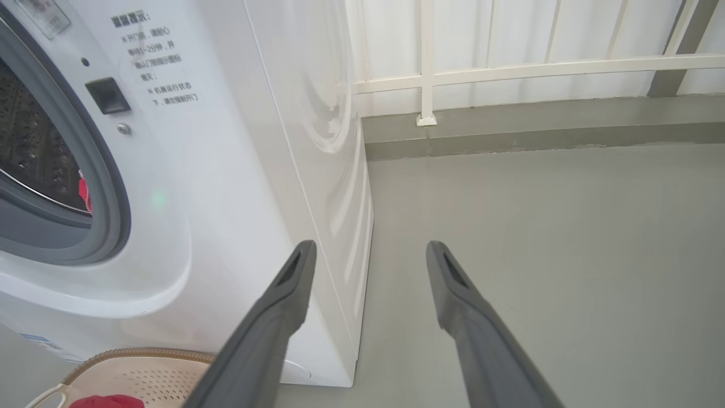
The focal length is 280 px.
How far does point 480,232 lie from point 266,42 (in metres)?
0.661

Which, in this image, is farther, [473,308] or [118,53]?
[118,53]

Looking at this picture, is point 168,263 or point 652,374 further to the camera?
point 652,374

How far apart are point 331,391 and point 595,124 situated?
1147 mm

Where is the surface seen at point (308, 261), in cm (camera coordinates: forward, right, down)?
(9.9, -1.9, 1.2)

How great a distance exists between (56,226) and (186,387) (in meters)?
0.308

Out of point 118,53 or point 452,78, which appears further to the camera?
point 452,78

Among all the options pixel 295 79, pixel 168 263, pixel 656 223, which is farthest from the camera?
pixel 656 223

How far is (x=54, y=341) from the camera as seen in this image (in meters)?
0.463

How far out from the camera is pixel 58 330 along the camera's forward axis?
1.380 ft

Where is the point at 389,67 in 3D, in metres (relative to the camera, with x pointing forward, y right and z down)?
(1.060, 0.106, -0.614)

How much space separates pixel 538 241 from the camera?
66.9 cm

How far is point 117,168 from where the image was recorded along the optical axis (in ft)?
0.734

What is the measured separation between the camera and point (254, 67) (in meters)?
0.177

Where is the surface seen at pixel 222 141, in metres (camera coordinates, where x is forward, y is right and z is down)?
(0.174, -0.088, -0.054)

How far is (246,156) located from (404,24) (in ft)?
3.462

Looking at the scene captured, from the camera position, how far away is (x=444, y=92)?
45.41 inches

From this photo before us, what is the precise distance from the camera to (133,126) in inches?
7.65

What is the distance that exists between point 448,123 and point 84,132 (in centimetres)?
110.0

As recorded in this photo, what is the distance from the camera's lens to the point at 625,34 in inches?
35.48

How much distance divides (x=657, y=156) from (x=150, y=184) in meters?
1.325

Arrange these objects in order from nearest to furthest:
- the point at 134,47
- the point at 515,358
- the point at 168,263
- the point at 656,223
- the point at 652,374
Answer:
the point at 515,358
the point at 134,47
the point at 168,263
the point at 652,374
the point at 656,223

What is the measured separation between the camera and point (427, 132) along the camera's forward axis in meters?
1.054
